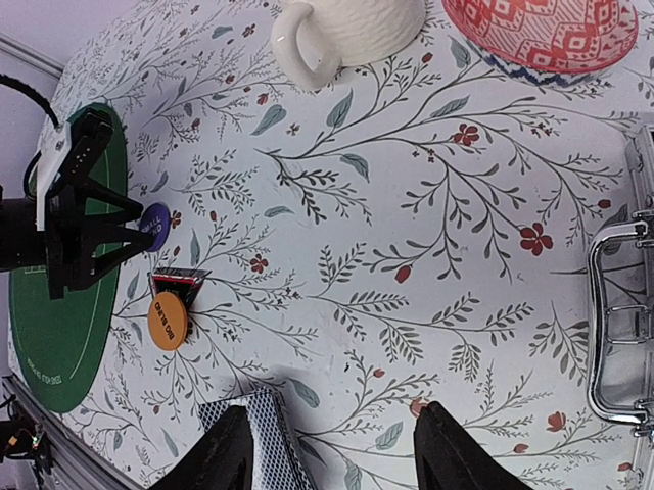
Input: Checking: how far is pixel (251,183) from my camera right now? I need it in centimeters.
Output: 25.7 centimeters
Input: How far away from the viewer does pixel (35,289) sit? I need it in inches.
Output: 16.6 inches
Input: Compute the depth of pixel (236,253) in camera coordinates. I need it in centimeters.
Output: 25.1 centimeters
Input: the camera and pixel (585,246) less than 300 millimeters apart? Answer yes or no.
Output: yes
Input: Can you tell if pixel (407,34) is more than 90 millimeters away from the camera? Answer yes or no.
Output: yes
